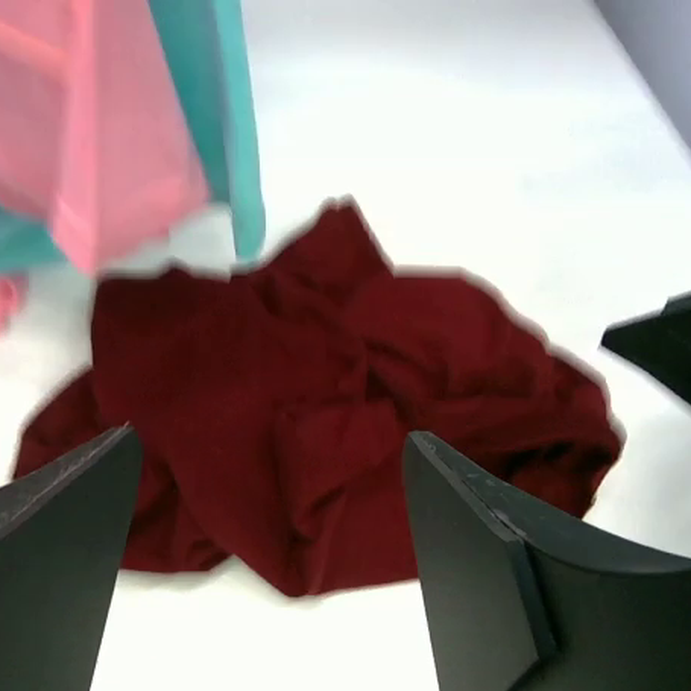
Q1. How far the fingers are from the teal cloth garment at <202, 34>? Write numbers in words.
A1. Sixteen centimetres

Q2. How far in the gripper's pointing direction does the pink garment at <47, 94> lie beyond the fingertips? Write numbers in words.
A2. Thirteen centimetres

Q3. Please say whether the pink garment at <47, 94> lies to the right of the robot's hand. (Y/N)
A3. N

